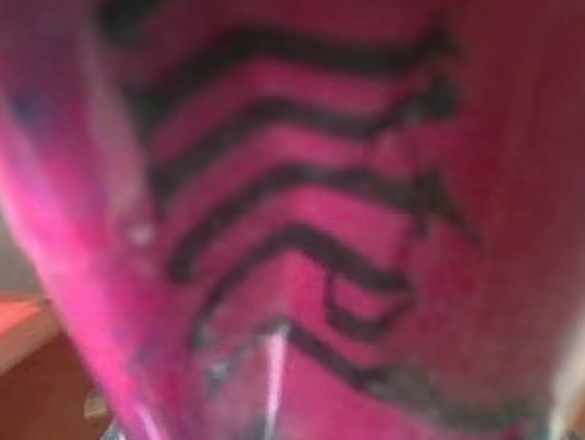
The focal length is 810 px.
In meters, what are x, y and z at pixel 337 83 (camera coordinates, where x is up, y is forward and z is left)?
(0.007, 0.042, -0.002)

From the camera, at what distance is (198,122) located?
0.04 m

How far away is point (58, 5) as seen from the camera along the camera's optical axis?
0.133 ft

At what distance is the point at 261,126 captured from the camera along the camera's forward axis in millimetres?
44

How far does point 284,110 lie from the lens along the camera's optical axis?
4.3 cm

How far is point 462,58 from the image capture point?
0.138 feet

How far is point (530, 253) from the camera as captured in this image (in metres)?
0.05

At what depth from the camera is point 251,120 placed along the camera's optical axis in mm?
44

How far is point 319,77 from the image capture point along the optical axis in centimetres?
4.2

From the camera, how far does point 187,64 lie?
4.2 centimetres

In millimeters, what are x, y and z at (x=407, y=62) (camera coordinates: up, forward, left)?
(8, 42, -6)

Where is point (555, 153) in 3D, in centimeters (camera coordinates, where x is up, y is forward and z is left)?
(0.3, 4.5, -1.4)
